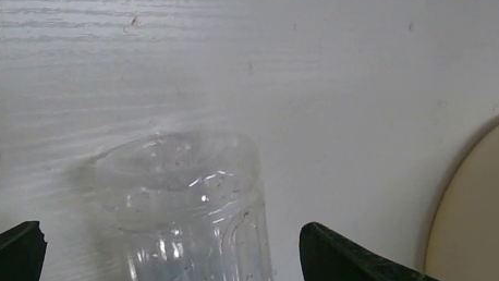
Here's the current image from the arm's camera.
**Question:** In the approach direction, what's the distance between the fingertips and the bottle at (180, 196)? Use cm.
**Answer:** About 4.1 cm

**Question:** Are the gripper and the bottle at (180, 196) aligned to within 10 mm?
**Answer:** No

